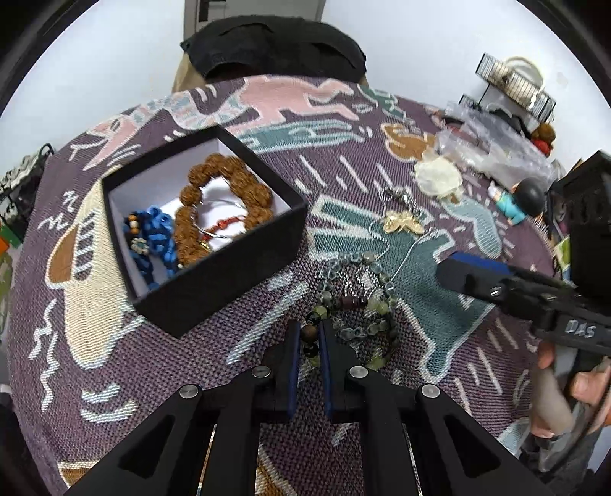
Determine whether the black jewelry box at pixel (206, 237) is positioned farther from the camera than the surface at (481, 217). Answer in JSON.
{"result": false}

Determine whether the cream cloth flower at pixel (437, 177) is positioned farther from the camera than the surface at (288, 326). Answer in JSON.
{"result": true}

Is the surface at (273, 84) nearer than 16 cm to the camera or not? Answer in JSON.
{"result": false}

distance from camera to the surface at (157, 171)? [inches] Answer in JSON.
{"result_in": 5.7}

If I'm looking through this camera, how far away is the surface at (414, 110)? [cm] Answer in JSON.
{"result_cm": 40.7}

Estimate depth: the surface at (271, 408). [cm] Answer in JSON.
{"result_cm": 6.7}

